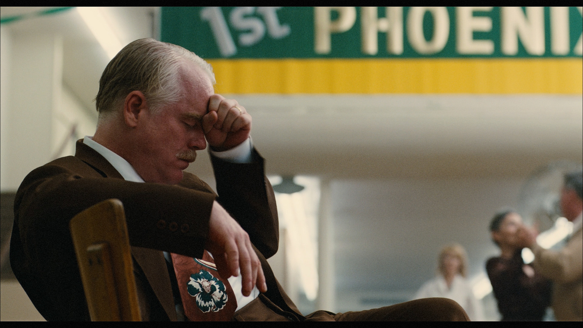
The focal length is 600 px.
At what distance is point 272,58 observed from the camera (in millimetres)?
5617

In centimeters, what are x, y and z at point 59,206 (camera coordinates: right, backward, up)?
(-29, -75, -5)

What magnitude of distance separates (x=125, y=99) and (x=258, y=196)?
0.30 metres

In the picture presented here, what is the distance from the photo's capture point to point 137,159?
1.08m

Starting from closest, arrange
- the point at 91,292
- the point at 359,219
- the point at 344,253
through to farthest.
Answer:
the point at 91,292 < the point at 359,219 < the point at 344,253

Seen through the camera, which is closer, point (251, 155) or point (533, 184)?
point (251, 155)

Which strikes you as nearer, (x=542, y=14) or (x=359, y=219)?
(x=542, y=14)

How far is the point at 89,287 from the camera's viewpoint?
0.69 m

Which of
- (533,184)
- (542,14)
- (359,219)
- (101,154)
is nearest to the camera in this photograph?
(101,154)

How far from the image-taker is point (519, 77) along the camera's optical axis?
18.2ft

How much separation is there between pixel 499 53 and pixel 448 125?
820 mm

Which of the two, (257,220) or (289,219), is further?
(289,219)

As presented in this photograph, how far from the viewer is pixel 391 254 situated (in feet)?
45.4

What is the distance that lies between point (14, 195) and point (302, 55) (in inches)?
132

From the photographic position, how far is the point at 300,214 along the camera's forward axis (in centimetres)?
905

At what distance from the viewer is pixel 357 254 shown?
45.9 feet

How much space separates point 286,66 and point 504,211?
2.85 m

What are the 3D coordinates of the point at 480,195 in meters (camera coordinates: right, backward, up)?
(2.81, -8.95, -0.47)

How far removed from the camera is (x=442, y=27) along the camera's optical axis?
5.49 meters

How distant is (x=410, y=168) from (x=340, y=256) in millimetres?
7876

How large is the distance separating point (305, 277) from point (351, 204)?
14.9 feet

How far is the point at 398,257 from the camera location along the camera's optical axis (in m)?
14.2

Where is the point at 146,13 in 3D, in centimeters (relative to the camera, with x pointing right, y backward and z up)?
(-141, -583, 146)
